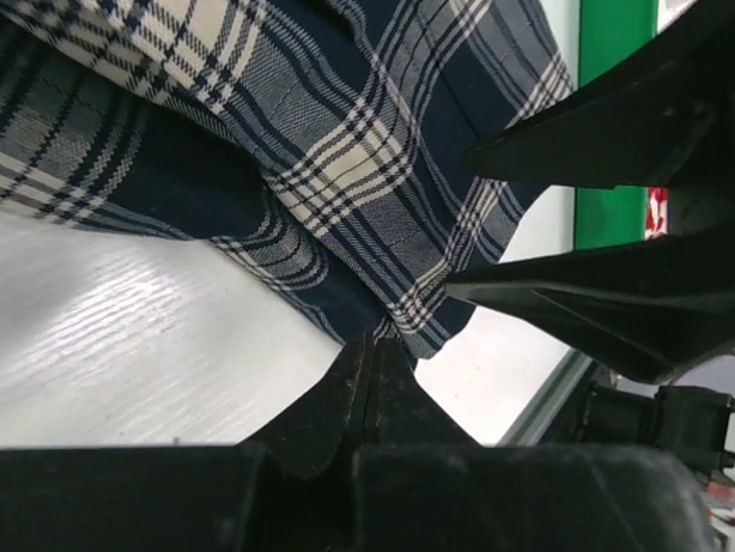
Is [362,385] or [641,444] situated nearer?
[362,385]

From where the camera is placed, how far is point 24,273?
5.83 inches

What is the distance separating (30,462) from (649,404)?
0.546 metres

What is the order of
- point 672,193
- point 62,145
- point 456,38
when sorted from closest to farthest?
point 62,145 → point 672,193 → point 456,38

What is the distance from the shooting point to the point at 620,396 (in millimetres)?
518

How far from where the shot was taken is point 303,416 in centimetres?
8.9

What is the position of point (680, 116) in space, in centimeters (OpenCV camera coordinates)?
(9.4, -4.8, 15.7)

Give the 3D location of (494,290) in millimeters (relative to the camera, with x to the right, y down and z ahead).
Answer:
(40, 4, 166)

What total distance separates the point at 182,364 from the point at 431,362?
16.9 centimetres

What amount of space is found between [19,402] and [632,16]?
466mm

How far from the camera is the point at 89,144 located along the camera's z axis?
0.143m

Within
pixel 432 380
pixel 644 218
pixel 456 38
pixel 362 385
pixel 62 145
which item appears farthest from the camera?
pixel 644 218

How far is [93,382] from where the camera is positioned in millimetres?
166

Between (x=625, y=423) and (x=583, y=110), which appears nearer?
(x=583, y=110)

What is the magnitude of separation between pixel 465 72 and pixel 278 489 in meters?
0.238

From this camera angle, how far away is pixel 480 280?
0.169 metres

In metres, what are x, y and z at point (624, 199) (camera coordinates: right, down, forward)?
(0.219, -0.065, 0.449)

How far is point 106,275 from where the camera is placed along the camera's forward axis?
0.541 feet

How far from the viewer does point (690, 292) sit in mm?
122

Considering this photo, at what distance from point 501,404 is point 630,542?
0.397 metres

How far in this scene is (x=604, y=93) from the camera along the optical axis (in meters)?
0.159

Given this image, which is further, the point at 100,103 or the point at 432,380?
the point at 432,380

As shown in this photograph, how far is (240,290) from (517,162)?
110 millimetres
